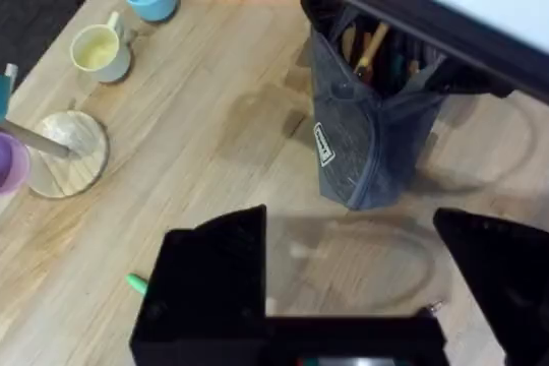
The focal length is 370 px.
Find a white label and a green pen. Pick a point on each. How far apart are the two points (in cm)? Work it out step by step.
White label: pixel (325, 153), depth ≈ 33.8 cm
Green pen: pixel (131, 278), depth ≈ 37.0 cm
Gap across the image ≈ 22.5 cm
Depth gap = 37.0 − 33.8 = 3.2 cm
Total distance = √(gap across the image² + depth gap²) = √(22.5² + 3.2²) = 22.7 cm
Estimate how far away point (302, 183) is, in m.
0.376
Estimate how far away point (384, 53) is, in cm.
35.5
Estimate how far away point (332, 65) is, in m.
0.312
